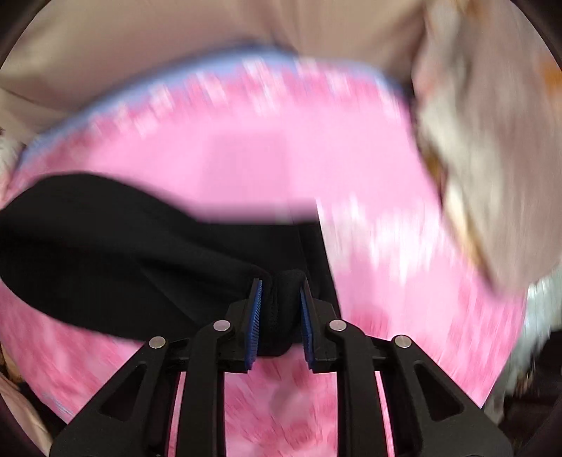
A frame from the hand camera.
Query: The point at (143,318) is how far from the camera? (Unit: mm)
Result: Roughly 141 mm.
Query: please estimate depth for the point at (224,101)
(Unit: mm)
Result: It's about 267 mm away.
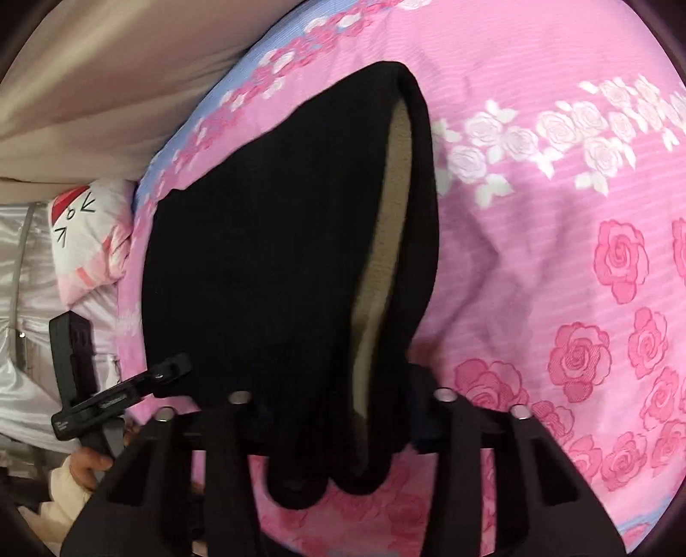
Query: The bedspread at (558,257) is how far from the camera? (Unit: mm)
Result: Roughly 88 mm.
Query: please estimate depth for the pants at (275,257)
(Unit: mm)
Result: It's about 164 mm away.
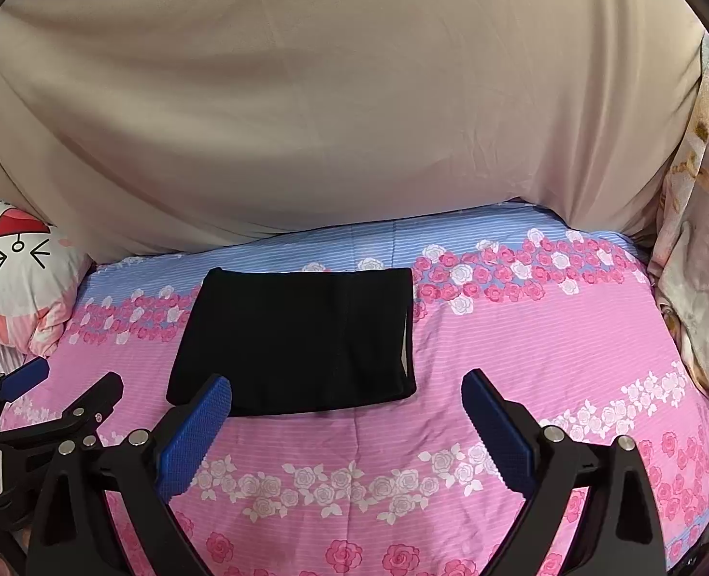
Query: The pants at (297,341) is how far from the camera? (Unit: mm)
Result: Roughly 373 mm.
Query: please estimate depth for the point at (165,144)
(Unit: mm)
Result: It's about 272 mm away.
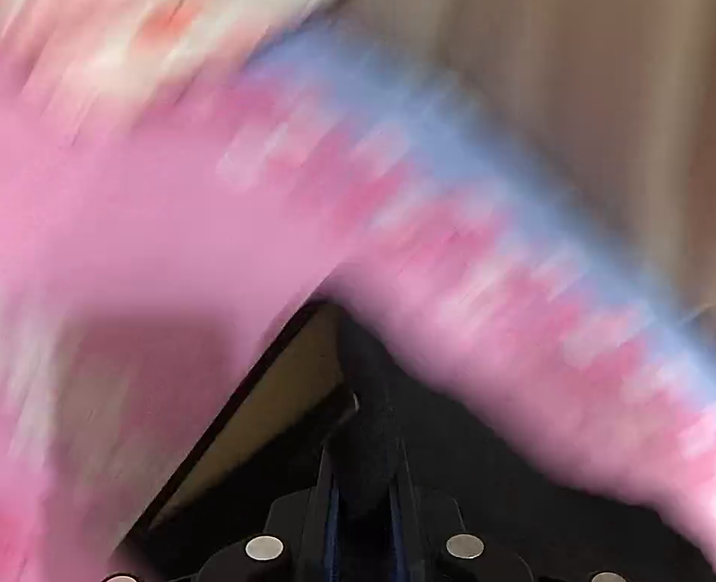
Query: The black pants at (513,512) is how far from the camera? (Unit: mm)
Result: Roughly 255 mm.
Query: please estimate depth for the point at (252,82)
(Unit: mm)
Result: It's about 398 mm away.
